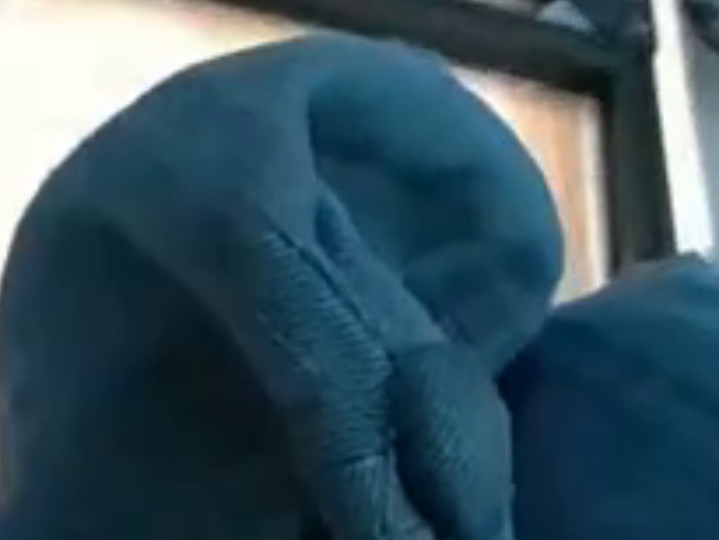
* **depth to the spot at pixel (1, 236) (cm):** 36.3
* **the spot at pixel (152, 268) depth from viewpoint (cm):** 11.1
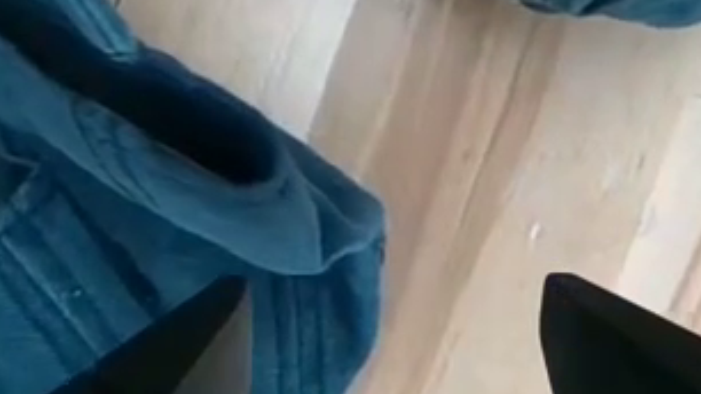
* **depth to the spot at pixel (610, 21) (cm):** 19.0
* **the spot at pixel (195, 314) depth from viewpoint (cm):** 9.0
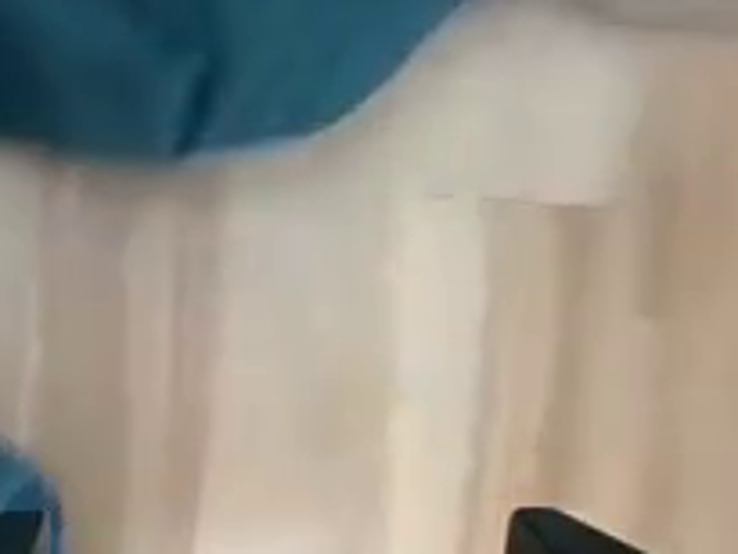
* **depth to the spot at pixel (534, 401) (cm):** 23.1
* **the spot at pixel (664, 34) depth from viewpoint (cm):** 23.8
